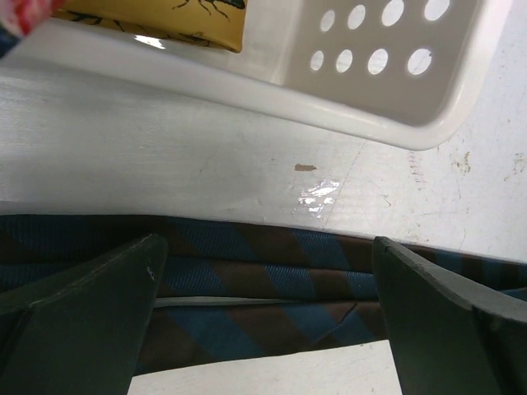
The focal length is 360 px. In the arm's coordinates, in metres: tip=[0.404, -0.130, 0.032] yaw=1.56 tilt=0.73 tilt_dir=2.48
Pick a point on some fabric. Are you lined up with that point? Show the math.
Fabric: at (296, 267)
Going straight down, the gripper lands at: (243, 223)
Gap right in the image ≈ 0.029 m
Gap up in the image ≈ -0.031 m
Image right, in the arm's axes = (cos(yaw), sin(yaw)) = (cos(1.56), sin(1.56)) = (0.011, 1.000)
Image up, in the arm's axes = (-sin(yaw), cos(yaw)) = (-1.000, 0.011)
Move = gap right × image right + gap up × image up = 0.029 × (0.011, 1.000) + (-0.031) × (-1.000, 0.011) = (0.031, 0.029) m
Goal = tip + move = (0.404, -0.130) + (0.031, 0.029) = (0.435, -0.101) m
Length of the move = √(0.031² + 0.029²) = 0.042 m
Lined up (within 0.02 m)? 0.042 ≥ 0.02, so no
